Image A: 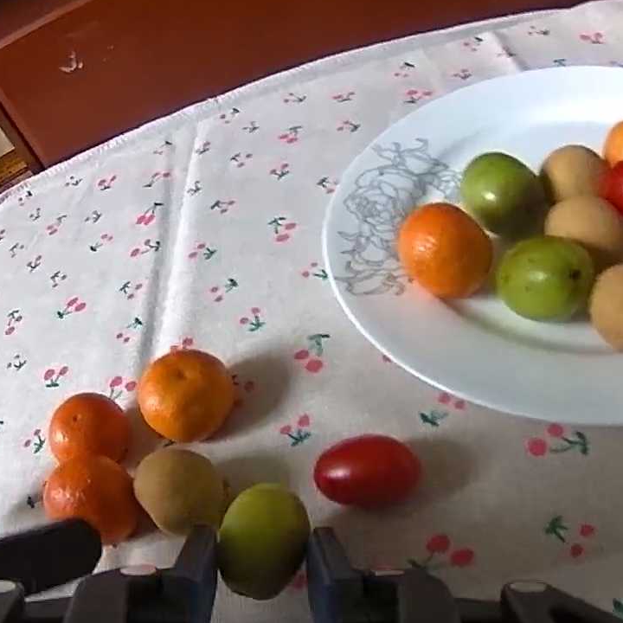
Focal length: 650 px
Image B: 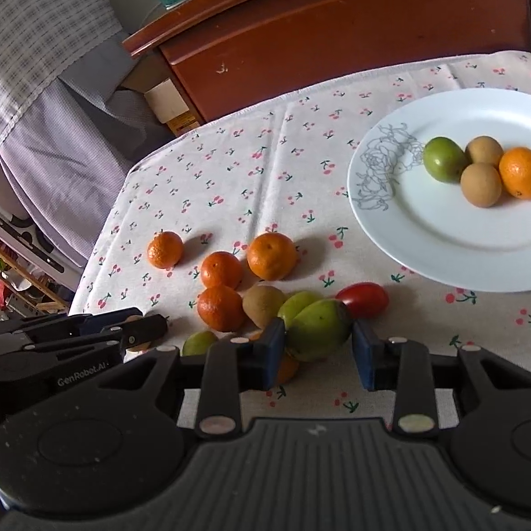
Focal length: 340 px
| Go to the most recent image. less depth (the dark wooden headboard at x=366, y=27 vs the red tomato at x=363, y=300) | red tomato |
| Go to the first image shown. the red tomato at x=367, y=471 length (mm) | 30 |
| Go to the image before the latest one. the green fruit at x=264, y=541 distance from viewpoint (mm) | 138 |
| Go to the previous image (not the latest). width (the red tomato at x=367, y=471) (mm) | 21 |
